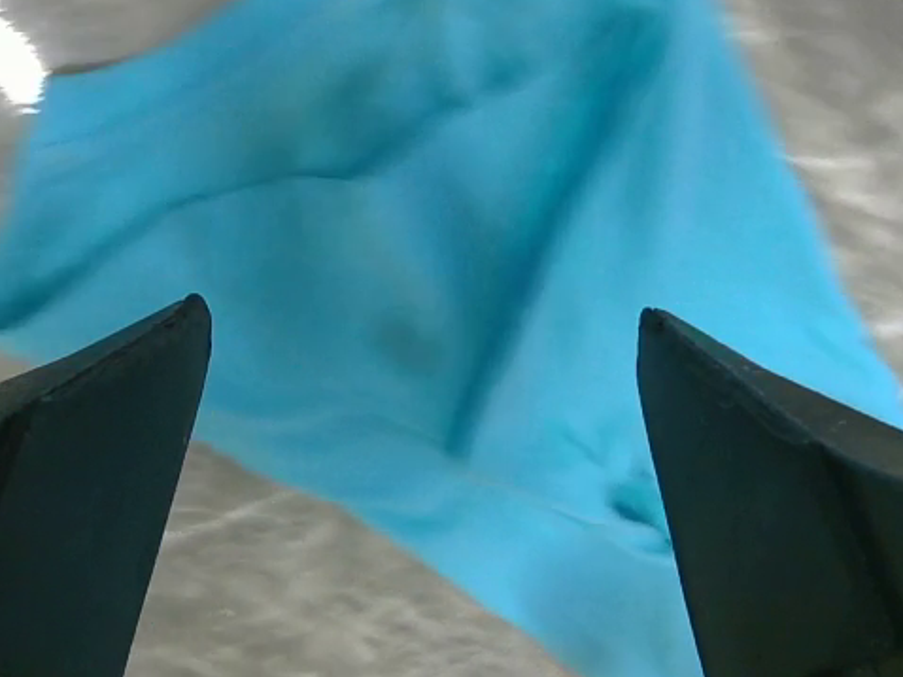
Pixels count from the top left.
Gripper needs to go left or right to reach the teal cloth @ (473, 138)? Reply in plain English.
Answer: Relative to my fingers, the teal cloth is on my right.
how far in front of the tool tip is the teal cloth, along the approach
No need to be exact. Reply in plain English.
Answer: Along where the gripper points, the separation between its tips and the teal cloth is 94 mm.
